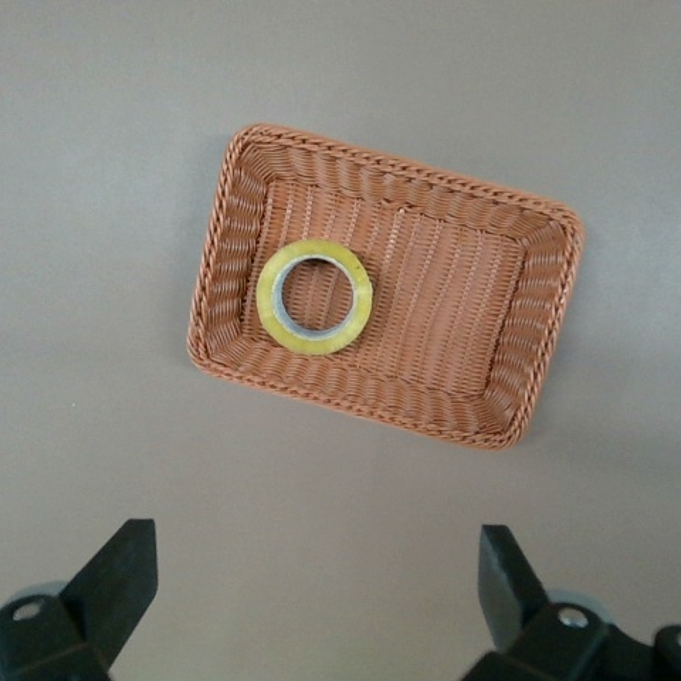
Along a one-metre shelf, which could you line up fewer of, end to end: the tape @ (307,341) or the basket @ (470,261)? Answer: The basket
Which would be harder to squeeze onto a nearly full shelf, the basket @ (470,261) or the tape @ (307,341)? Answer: The basket
